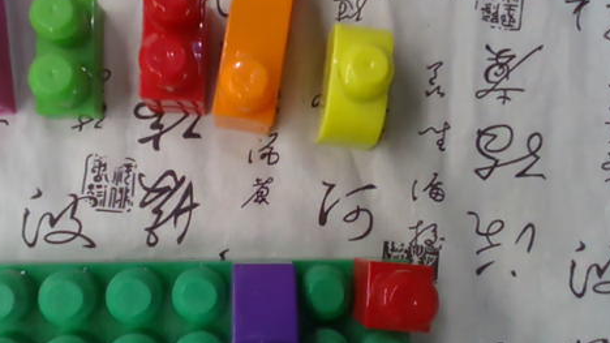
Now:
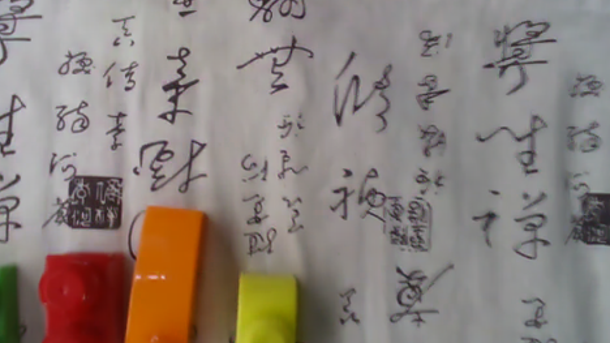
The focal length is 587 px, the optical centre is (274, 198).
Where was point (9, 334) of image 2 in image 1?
[96, 71]
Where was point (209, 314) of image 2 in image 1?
[294, 76]
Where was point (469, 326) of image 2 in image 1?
[555, 107]
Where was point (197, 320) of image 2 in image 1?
[282, 80]
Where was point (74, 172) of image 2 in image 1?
out of view
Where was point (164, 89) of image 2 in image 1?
out of view
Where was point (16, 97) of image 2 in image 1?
out of view
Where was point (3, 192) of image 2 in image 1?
out of view
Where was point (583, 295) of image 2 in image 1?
out of view
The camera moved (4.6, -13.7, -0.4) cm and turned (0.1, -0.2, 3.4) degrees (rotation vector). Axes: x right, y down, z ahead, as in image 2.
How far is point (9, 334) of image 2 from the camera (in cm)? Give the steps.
In image 1: (96, 71)
Lens distortion: small
Without the rotation = (96, 71) rotated by (-0.1, 0.2, -3.4) degrees = (91, 83)
Parallax in y = 83 - 334 = -251 px
Pixels from centre = 83 - 198 = -115 px
Depth = (focal length * move down - pixels from centre * move ahead) / parallax = (587 * (-13.7) - (-115) * (-0.4)) / (-251) = (-8041.9 - 46) / (-251) = -8087.9 / (-251) = 32.2 cm
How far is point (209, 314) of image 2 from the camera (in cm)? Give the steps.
In image 1: (294, 76)
Lens distortion: small
Without the rotation = (294, 76) rotated by (-0.1, 0.2, -3.4) degrees = (289, 76)
Parallax in y = 76 - 314 = -238 px
Pixels from centre = 76 - 198 = -122 px
Depth = (focal length * move down - pixels from centre * move ahead) / parallax = (587 * (-13.7) - (-122) * (-0.4)) / (-238) = (-8041.9 - 48.8) / (-238) = -8090.7 / (-238) = 34.0 cm
